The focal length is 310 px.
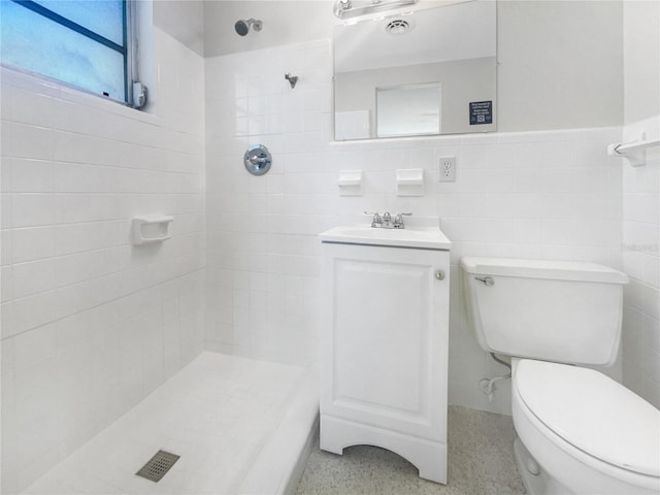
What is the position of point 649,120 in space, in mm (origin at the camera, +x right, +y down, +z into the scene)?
(1221, -487, 1180)

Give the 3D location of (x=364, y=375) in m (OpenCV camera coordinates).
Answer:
(0.13, 0.50, 1.20)

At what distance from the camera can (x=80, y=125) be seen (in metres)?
1.19

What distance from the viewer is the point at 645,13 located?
1.19 m

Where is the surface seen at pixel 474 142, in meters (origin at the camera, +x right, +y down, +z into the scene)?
(0.69, -0.50, 1.48)

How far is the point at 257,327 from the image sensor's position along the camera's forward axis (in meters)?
1.89

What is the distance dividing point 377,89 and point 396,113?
0.17 meters

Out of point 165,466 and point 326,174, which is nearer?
point 165,466

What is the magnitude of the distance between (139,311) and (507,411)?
1868mm

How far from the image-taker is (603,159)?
53.1 inches

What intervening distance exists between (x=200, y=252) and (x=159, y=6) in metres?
1.30

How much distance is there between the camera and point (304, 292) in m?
1.79

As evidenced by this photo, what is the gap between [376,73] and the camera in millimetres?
1602

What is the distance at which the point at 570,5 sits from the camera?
1354 millimetres

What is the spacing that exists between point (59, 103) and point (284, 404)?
155cm

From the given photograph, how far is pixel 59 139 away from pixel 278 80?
1.09 meters

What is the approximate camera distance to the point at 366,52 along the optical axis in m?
1.61

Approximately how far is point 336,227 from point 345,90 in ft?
2.40

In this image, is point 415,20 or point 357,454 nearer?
point 357,454

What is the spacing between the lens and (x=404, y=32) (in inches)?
60.9
